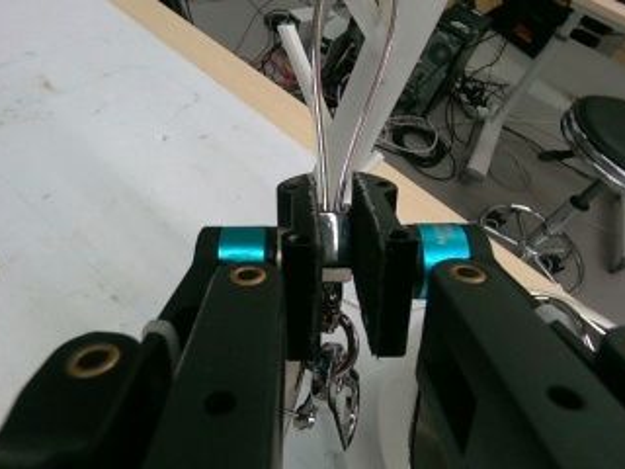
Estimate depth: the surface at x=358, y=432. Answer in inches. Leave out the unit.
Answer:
9.3
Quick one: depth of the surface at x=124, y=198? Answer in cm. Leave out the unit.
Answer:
29.7
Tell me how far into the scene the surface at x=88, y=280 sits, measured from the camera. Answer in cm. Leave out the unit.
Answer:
25.4
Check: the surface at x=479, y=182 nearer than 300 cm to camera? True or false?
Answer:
True
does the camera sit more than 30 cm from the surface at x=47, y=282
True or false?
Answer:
False
